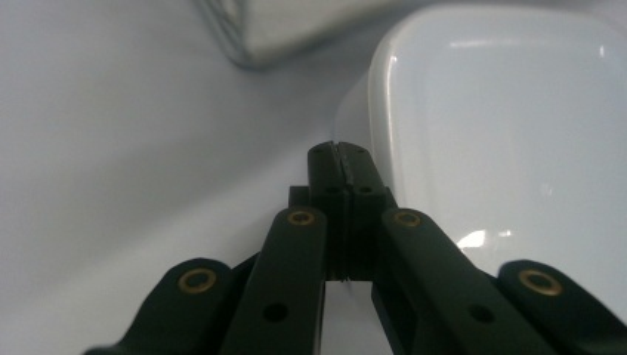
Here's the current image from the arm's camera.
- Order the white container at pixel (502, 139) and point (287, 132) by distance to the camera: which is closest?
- point (287, 132)
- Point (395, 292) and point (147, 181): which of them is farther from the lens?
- point (147, 181)
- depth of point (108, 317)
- 12.2 cm
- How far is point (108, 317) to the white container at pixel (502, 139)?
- 20.4 cm
